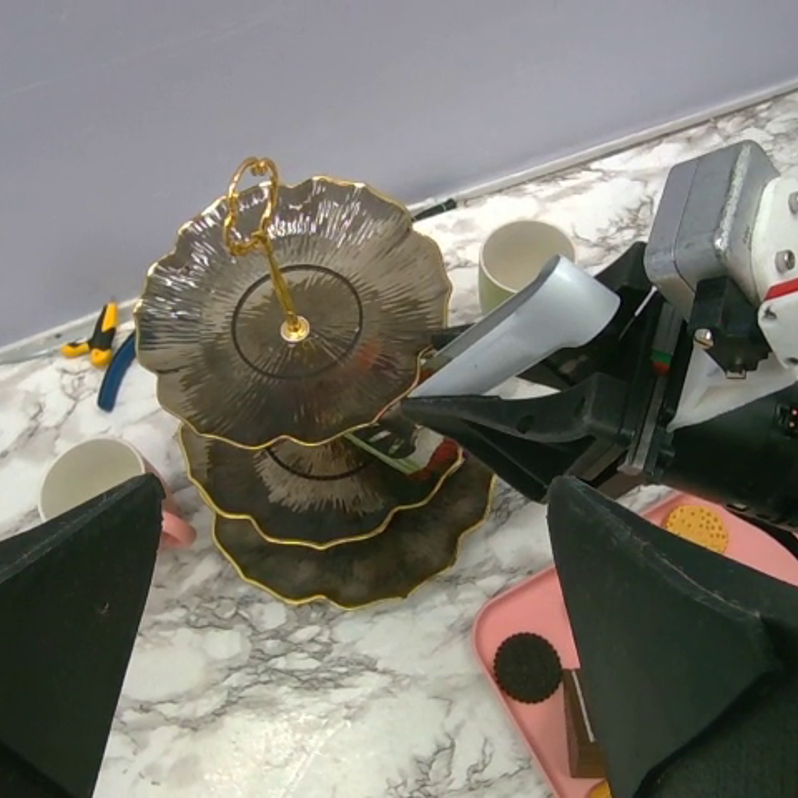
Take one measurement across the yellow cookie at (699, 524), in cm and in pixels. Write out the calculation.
Actual size ≈ 4.5 cm
Opposite edges: (670, 512), (726, 536)
Apparent size = sqrt((726 - 670)^2 + (536 - 512)^2) = 61 px
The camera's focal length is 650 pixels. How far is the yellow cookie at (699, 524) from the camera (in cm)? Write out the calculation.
Depth = focal length * actual size / apparent size = 650 * 4.5 / 61 = 48.0 cm
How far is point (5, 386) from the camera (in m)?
0.659
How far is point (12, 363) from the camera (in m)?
0.675
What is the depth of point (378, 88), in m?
0.599
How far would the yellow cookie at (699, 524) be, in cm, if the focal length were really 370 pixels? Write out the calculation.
Depth = focal length * actual size / apparent size = 370 * 4.5 / 61 = 27.3 cm
